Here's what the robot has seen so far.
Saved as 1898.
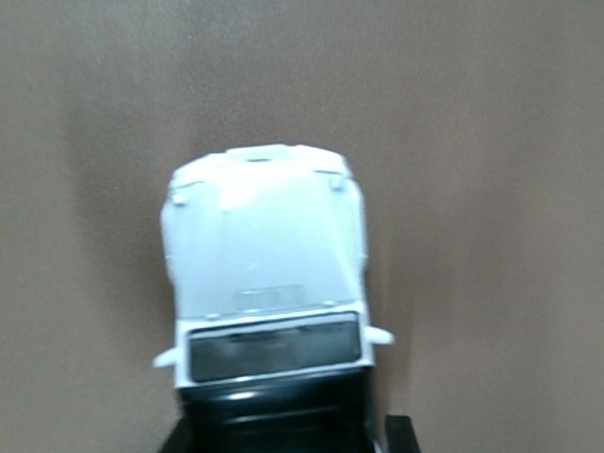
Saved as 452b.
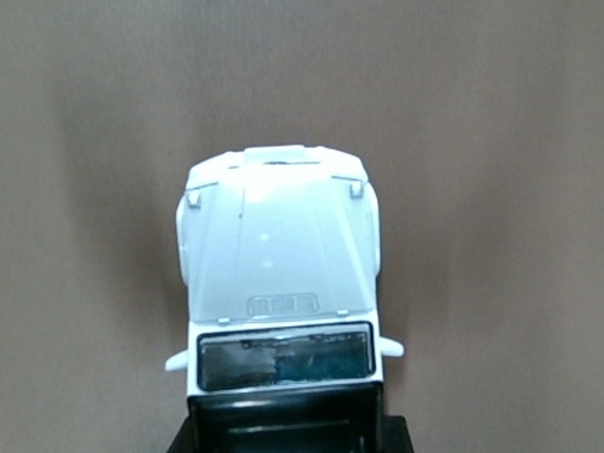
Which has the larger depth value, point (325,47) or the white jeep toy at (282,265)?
It's point (325,47).
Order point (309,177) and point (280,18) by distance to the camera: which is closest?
Point (309,177) is the nearer one.
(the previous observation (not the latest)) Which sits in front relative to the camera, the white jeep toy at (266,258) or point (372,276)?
The white jeep toy at (266,258) is in front.
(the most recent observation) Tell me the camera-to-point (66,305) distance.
16.3 centimeters or so.
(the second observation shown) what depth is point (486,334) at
Approximately 17.1 centimeters.
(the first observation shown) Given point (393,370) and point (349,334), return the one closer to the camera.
Closer: point (349,334)
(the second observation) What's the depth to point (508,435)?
Point (508,435) sits about 17.8 centimeters away.
